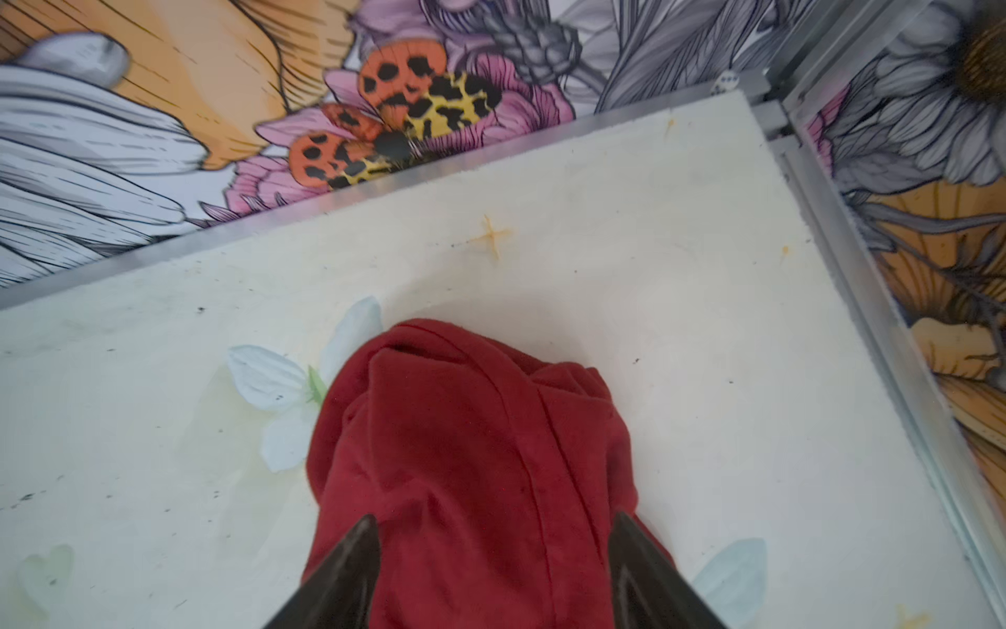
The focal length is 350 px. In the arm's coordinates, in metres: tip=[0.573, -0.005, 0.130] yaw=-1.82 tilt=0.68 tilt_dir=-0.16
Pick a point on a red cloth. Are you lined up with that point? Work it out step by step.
Red cloth: at (469, 442)
Where the gripper would land if it went straight down: (498, 493)
Gap right in the picture ≈ -0.012 m
Gap up in the picture ≈ 0.019 m
Picture right, in the arm's axes = (cos(yaw), sin(yaw)) = (cos(-1.82), sin(-1.82)) = (-0.247, -0.969)
Picture up, in the arm's axes = (-sin(yaw), cos(yaw)) = (0.969, -0.247)
Move = gap right * picture right + gap up * picture up = -0.012 * (-0.247, -0.969) + 0.019 * (0.969, -0.247) = (0.021, 0.007) m
Target = tip + move = (0.573, -0.005) + (0.021, 0.007) = (0.594, 0.002) m
Distance to move = sqrt(0.021^2 + 0.007^2) = 0.022 m
Lined up (within 0.02 m)? 0.022 >= 0.02, so no
